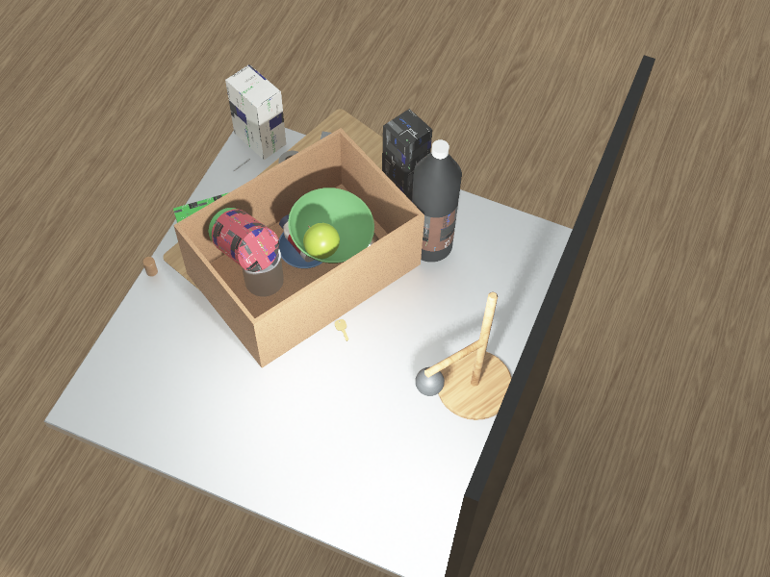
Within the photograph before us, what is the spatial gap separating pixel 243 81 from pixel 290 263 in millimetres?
385

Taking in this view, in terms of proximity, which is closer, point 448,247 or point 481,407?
point 481,407

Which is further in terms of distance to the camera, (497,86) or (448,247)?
(497,86)

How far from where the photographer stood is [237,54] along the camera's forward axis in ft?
10.858

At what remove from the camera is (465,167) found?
3093mm

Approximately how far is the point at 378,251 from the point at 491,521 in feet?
3.072

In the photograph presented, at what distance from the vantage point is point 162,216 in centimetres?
298.4

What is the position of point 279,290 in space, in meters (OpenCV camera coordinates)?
(-0.205, 0.005, 2.030)

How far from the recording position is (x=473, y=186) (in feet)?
10.037

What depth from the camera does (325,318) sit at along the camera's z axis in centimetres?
197.0

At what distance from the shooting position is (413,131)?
6.503ft

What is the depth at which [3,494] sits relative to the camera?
2.553m

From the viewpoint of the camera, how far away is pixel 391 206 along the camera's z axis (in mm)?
2010

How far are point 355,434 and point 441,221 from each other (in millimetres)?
427

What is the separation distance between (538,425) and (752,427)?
1.807 ft

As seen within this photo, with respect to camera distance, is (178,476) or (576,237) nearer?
(576,237)

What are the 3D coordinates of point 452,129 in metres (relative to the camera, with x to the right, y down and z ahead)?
(0.206, -0.484, 3.168)
